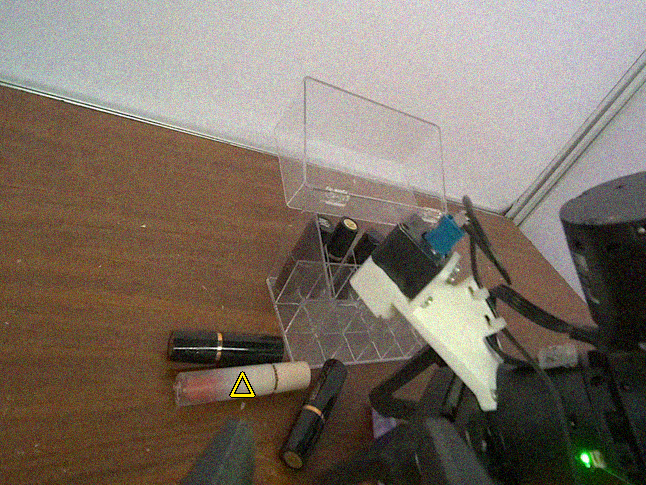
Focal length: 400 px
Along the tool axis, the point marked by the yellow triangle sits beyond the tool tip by 125 mm.
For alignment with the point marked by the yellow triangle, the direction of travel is left.
